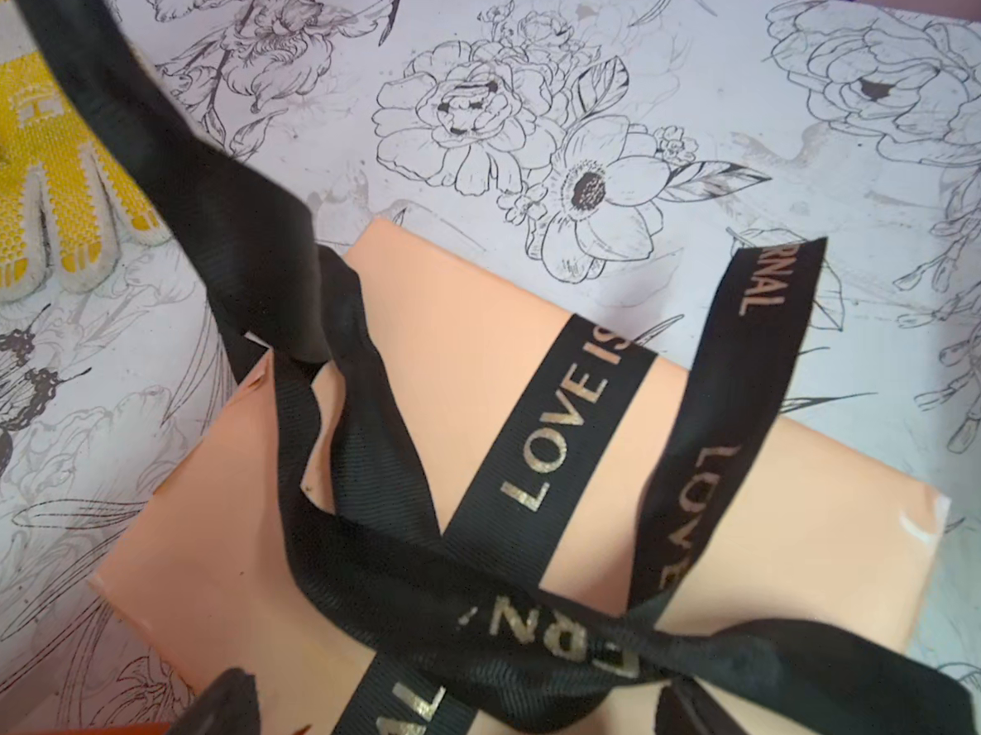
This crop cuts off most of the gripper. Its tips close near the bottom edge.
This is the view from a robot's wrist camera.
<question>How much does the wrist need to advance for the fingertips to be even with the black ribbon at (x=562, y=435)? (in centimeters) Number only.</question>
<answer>6.0</answer>
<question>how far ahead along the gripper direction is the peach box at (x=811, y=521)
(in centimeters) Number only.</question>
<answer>3.4</answer>
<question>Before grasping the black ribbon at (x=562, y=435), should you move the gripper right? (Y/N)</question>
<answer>Y</answer>
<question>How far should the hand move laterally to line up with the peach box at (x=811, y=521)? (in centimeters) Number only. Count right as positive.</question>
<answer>7.7</answer>
